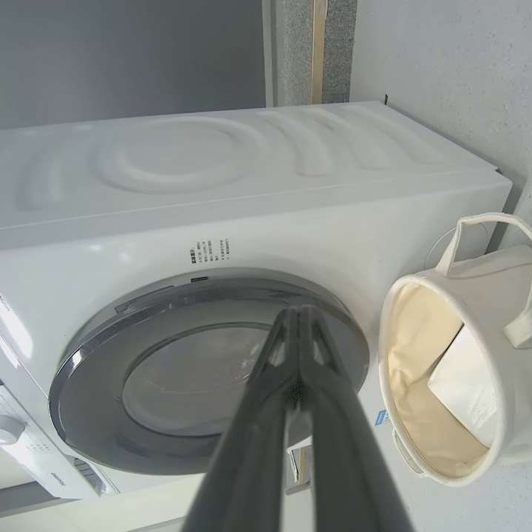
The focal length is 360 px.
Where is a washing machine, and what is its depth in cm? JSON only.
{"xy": [80, 270], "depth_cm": 43.7}
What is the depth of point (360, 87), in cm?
108.8
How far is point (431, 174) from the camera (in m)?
0.558
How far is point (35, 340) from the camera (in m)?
0.469
